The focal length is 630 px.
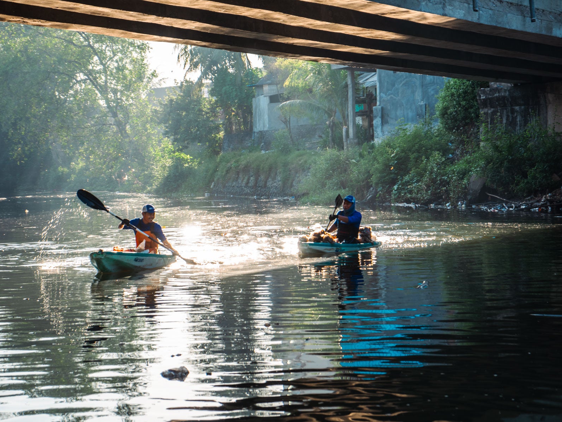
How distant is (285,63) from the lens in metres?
48.0

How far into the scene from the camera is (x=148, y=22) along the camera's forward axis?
41.5ft

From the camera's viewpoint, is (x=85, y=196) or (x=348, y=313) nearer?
(x=348, y=313)

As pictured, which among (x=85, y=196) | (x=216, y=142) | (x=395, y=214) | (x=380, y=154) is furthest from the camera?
(x=216, y=142)

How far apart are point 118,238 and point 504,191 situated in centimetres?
1559

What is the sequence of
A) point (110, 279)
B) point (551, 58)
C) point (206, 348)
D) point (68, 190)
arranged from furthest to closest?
point (68, 190)
point (551, 58)
point (110, 279)
point (206, 348)

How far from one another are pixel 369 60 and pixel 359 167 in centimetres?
1667

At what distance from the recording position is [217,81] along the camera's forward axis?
58.4 m

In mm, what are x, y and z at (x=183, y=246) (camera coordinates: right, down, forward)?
(-2660, 955, 17091)

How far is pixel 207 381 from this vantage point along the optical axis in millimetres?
5464

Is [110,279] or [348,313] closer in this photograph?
[348,313]

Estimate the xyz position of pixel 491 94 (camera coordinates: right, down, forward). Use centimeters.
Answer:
(909, -501, 2689)

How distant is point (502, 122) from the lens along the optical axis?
26634mm

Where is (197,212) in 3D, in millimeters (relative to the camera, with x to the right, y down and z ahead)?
(-4138, 53, 31078)

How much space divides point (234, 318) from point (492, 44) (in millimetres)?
12055

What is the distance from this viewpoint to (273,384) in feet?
17.5

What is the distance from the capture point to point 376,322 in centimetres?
745

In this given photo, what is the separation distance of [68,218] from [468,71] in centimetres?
1902

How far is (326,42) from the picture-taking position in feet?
48.7

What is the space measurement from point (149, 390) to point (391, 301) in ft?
14.1

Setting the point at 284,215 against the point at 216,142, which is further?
the point at 216,142

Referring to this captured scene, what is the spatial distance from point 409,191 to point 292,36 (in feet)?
57.3

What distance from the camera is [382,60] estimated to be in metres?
18.0
